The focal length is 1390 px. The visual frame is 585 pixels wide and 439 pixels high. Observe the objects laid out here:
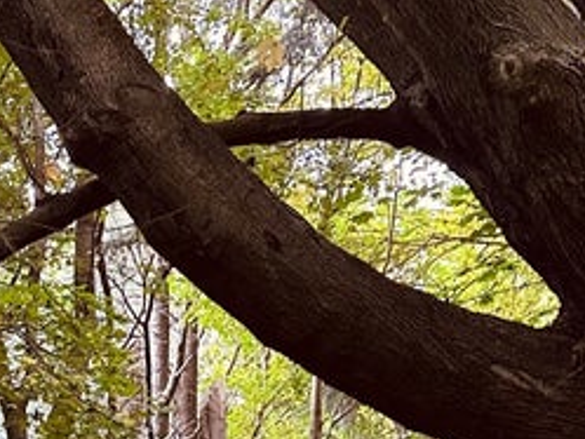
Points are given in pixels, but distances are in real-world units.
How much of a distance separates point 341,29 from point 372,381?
86 centimetres

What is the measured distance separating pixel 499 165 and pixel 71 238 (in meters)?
4.20

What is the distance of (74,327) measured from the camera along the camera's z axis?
475 centimetres

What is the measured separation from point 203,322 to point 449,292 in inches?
117

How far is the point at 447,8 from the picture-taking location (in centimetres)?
281

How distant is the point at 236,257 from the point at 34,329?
7.27 ft

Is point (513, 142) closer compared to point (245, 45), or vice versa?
point (513, 142)

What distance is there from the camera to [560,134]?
8.55 feet

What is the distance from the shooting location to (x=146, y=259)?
7.28 m

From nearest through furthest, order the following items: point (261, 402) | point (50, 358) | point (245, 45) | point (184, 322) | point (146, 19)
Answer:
point (50, 358) < point (146, 19) < point (245, 45) < point (184, 322) < point (261, 402)

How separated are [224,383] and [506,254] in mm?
4743

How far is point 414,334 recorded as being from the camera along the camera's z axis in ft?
8.84

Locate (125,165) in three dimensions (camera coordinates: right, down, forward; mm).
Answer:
(-330, -107, 2753)

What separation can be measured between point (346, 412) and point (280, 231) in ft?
27.1

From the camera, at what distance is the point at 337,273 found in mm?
2722

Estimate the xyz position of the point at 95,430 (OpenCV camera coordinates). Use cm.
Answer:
(-68, 73, 479)

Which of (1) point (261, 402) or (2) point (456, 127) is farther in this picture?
(1) point (261, 402)

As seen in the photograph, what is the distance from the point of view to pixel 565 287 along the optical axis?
2788mm

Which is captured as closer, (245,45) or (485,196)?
(485,196)

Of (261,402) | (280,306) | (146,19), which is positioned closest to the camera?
(280,306)

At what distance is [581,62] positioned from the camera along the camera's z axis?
264 cm

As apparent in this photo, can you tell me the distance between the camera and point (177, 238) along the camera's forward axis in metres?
2.71

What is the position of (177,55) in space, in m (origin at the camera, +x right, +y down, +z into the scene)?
(-0.57, -0.82, 6.89)
